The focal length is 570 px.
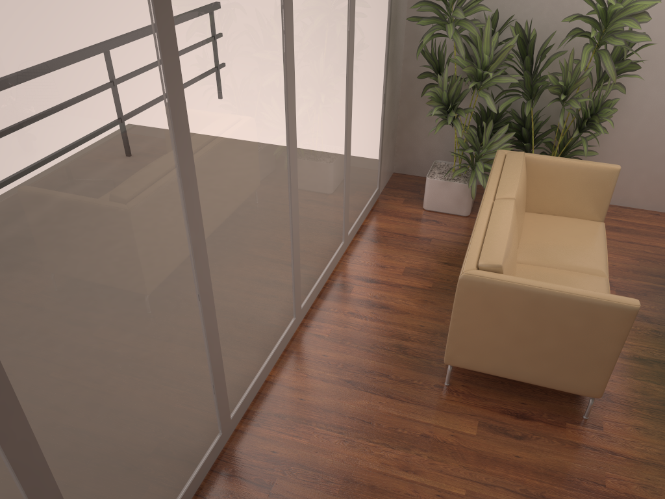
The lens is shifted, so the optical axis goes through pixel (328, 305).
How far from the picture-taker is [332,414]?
127 inches

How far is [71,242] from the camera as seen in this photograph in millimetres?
1641

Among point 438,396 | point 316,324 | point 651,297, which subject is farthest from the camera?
point 651,297

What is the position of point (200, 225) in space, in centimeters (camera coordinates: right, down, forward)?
(-51, -32, 230)

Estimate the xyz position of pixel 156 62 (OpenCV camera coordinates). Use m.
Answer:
(-0.55, -0.78, 1.84)

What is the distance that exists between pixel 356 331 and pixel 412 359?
0.43m

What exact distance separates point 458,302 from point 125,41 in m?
2.02

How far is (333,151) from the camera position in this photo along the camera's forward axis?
12.4 ft

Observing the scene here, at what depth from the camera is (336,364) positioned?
3559 mm

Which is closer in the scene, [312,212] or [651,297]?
[312,212]

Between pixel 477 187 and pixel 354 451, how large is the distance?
344 cm

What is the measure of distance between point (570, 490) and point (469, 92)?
3652 mm

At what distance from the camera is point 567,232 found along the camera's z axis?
4.03 meters

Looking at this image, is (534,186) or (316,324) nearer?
(316,324)

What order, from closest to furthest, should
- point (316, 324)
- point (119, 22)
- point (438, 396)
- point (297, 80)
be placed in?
point (119, 22) < point (297, 80) < point (438, 396) < point (316, 324)

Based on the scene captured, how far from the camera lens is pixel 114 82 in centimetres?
167

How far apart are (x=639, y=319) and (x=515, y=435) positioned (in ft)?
4.97

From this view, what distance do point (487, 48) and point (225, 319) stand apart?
2.88 metres

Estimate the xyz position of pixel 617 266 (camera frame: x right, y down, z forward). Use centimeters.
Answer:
(226, -30, 447)

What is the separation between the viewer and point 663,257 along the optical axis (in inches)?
180

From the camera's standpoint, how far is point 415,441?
3080 mm

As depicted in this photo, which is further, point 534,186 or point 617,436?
point 534,186

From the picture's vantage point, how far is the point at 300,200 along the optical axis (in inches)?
133
